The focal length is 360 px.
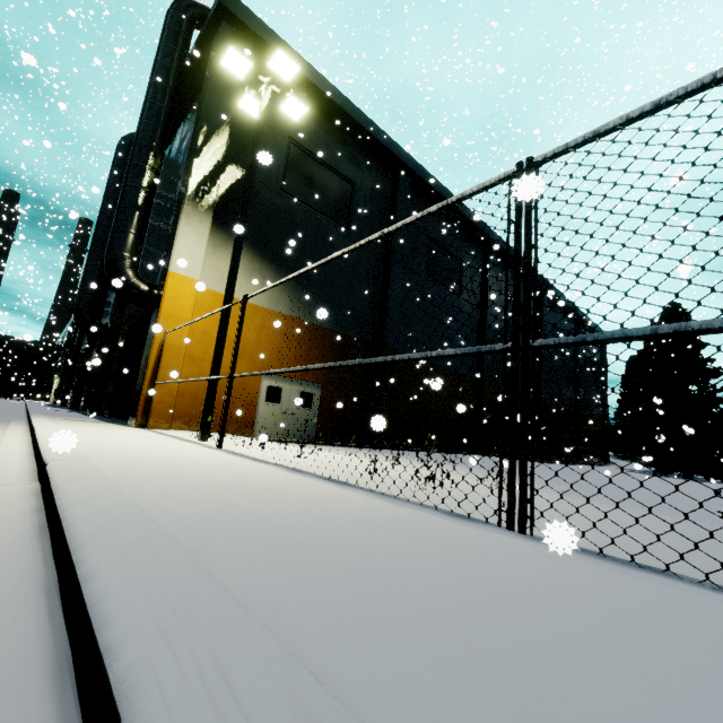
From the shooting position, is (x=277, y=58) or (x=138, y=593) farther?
(x=277, y=58)

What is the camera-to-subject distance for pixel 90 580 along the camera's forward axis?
1188 millimetres

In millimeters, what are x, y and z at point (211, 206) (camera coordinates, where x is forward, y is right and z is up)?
(12641, -5234, 5432)

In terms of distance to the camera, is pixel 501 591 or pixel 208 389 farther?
pixel 208 389

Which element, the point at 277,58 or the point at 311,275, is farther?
the point at 311,275

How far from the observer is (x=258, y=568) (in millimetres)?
1488

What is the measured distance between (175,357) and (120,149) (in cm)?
1733

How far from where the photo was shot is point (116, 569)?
125 centimetres

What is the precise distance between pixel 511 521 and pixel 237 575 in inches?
78.5

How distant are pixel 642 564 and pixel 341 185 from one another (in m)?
18.7

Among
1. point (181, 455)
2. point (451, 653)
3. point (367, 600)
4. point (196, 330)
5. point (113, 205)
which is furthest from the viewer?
point (113, 205)

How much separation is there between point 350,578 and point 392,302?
58.7 feet

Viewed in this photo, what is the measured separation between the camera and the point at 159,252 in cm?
1574

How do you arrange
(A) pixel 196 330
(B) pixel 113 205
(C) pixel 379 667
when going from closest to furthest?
(C) pixel 379 667 < (A) pixel 196 330 < (B) pixel 113 205

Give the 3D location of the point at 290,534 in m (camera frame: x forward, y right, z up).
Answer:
(1.93, -0.38, -0.93)

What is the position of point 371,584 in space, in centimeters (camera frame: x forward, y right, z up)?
(142, 4, -87)

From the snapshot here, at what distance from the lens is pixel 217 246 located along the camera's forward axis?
519 inches

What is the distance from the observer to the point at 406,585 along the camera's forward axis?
147cm

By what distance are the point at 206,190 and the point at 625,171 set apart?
43.3 feet

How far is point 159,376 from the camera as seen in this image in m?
11.2

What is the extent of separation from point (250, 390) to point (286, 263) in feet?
18.0

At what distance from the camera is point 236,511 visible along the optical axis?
2.30 m

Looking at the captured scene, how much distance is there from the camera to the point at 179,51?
1354 cm
